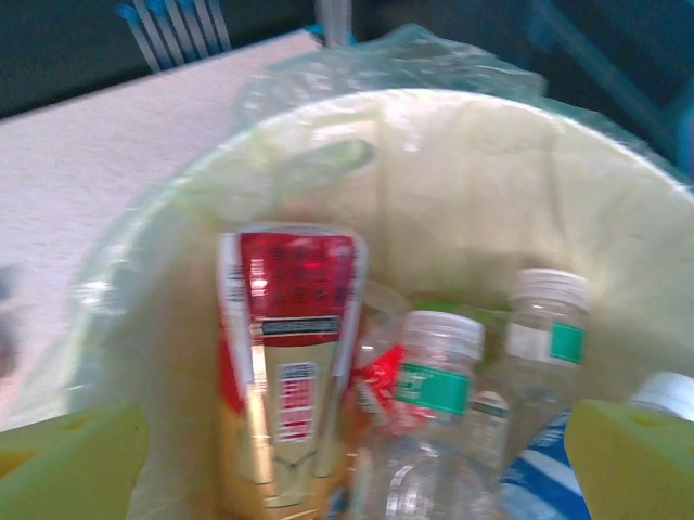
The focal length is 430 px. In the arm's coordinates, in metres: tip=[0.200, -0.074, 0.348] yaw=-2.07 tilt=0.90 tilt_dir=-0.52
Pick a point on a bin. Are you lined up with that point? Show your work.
Bin: at (488, 184)
Going straight down, the gripper lands at: (346, 443)
Offset right in the image ≈ 0.079 m
Offset up in the image ≈ 0.132 m
Image right, in the arm's axes = (cos(yaw), sin(yaw)) = (cos(-2.07), sin(-2.07)) = (-0.479, -0.878)
Image up, in the arm's axes = (-sin(yaw), cos(yaw)) = (0.878, -0.479)
Move = offset right * image right + offset up * image up = 0.079 * (-0.479, -0.878) + 0.132 * (0.878, -0.479) = (0.078, -0.133) m
New position = tip + move = (0.200, -0.074) + (0.078, -0.133) = (0.278, -0.207) m
Distance to move = sqrt(0.078^2 + (-0.133)^2) = 0.154 m
Lined up (within 0.02 m)? 0.154 >= 0.02, so no
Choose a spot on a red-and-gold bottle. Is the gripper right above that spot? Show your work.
Red-and-gold bottle: at (286, 356)
Going straight down, the gripper lands at: (346, 443)
Offset right in the image ≈ -0.026 m
Offset up in the image ≈ 0.033 m
Image right, in the arm's axes = (cos(yaw), sin(yaw)) = (cos(-2.07), sin(-2.07)) = (-0.479, -0.878)
Image up, in the arm's axes = (-sin(yaw), cos(yaw)) = (0.878, -0.479)
Move = offset right * image right + offset up * image up = -0.026 * (-0.479, -0.878) + 0.033 * (0.878, -0.479) = (0.041, 0.007) m
New position = tip + move = (0.200, -0.074) + (0.041, 0.007) = (0.241, -0.067) m
Distance to move = sqrt(0.041^2 + 0.007^2) = 0.042 m
Lined up (within 0.02 m)? 0.042 >= 0.02, so no
